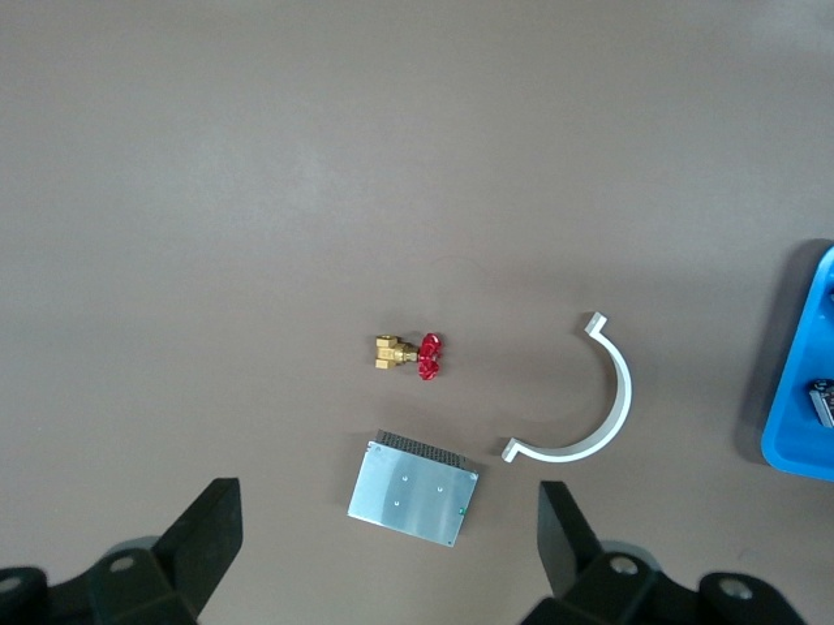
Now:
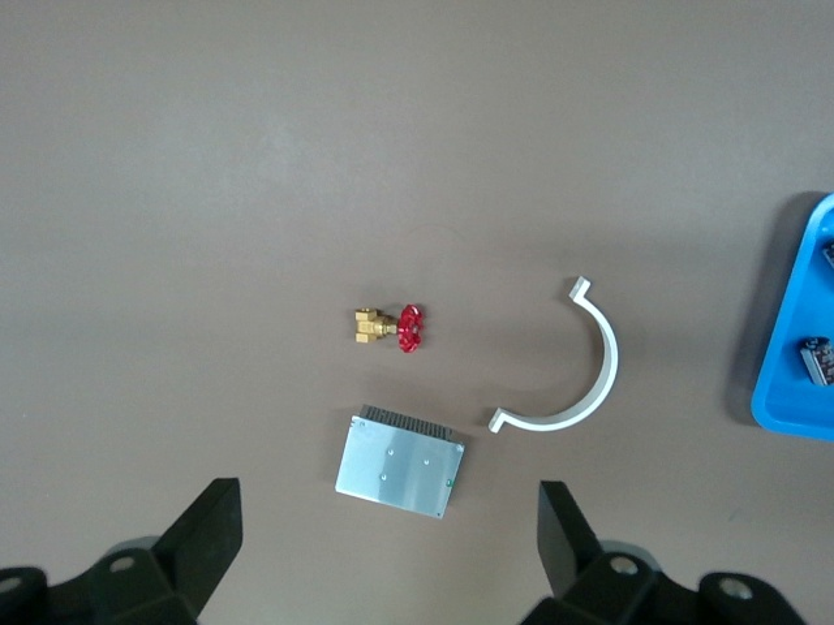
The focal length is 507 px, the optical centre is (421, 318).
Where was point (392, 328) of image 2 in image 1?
[412, 356]
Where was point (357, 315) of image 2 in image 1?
[378, 342]
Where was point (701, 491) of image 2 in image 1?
[711, 528]
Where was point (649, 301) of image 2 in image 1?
[663, 338]
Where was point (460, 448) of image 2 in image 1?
[474, 477]
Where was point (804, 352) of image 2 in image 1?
[813, 393]
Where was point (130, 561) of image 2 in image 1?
on the gripper
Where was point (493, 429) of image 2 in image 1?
[506, 458]
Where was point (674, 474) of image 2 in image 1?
[684, 510]
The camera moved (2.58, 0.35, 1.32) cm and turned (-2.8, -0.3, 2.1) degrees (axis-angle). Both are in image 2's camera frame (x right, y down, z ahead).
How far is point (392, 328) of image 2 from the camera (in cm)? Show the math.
Same point in image 1: (412, 356)
Lens distortion: small
Corrected for the turn = (412, 356) rotated by (2.8, 0.3, -2.1) degrees = (416, 331)
Disparity in x = 416 - 392 = 24 px
Pixels from centre = 416 - 421 = -5 px
Depth = (focal length * move right - pixels from centre * move ahead) / disparity = (507 * 2.58 - (-5) * 1.32) / 24 = (1308.06 - (-6.6)) / 24 = 1314.66 / 24 = 54.8 cm
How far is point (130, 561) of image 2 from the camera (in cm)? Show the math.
Same point in image 1: it moves with the camera, so can't triangulate
Depth by eye ~ 10.5 cm
